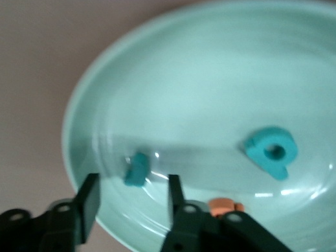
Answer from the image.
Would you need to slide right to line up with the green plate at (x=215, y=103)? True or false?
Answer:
True.
